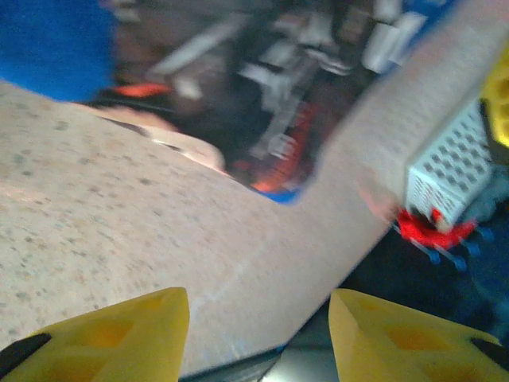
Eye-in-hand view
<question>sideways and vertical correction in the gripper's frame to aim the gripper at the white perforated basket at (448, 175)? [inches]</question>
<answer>right 9.5 / down 3.5</answer>
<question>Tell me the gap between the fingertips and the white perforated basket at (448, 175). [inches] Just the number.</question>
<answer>15.4</answer>
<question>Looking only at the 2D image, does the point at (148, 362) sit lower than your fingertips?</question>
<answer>yes</answer>
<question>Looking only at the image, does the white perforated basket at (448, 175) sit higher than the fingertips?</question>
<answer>yes</answer>
